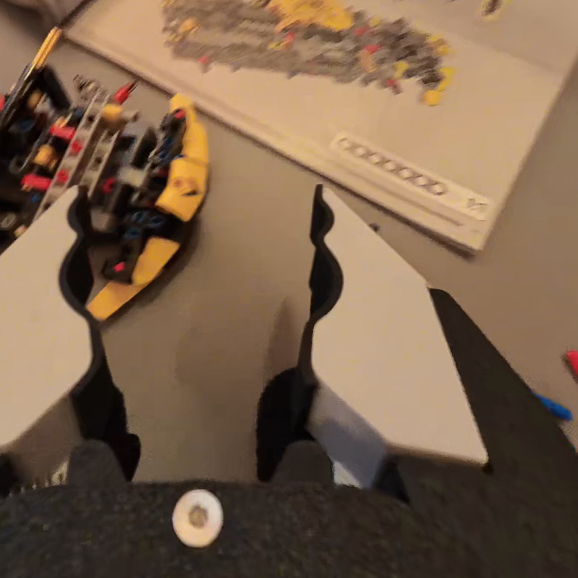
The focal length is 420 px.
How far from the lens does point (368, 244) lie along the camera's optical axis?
0.108 m

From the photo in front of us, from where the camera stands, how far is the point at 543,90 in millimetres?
233

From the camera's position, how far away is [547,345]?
20.6 centimetres

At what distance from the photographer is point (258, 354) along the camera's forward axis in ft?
0.622

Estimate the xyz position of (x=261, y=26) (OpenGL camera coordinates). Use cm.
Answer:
(-1.7, 15.4, -22.5)

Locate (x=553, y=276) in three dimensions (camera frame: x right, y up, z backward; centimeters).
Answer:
(11.2, 0.9, -21.3)

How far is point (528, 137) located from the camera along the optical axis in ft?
0.741

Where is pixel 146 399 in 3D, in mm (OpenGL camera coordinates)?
(-64, -47, -179)

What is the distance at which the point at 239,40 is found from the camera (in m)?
0.221

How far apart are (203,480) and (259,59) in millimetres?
212

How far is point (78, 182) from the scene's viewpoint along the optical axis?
0.176 m

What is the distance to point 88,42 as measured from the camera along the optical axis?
20.8 cm

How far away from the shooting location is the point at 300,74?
0.725 ft

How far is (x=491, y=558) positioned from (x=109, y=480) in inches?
1.88
